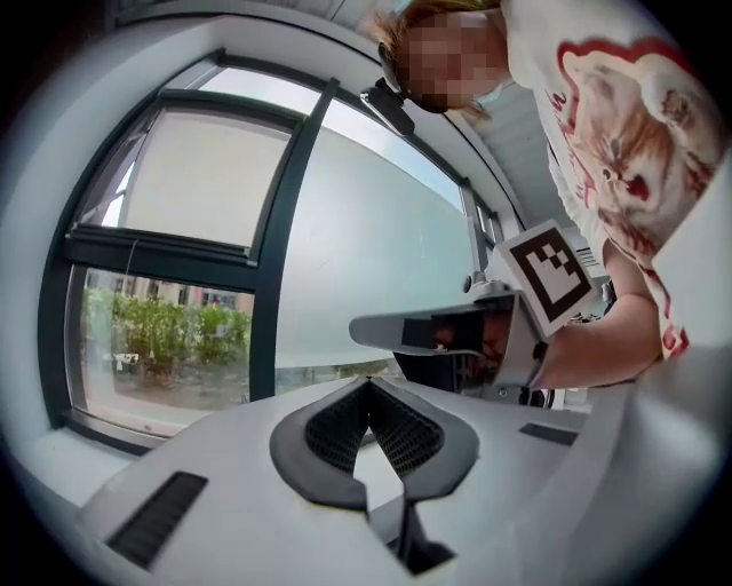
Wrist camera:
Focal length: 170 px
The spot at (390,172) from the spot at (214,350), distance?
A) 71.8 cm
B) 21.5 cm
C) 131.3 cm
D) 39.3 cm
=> C
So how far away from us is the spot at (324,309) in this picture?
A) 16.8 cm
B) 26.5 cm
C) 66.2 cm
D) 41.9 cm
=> C
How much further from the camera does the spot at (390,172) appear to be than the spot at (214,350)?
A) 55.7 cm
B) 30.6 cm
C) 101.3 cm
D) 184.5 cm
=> A
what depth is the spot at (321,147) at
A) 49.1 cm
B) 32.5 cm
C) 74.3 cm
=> C
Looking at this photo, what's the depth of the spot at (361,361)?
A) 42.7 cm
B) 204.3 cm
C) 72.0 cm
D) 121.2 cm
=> C
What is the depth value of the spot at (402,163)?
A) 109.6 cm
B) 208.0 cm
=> A
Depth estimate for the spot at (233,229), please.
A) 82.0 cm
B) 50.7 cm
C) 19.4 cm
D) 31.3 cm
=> B
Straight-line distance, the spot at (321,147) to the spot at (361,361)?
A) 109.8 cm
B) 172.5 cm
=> A
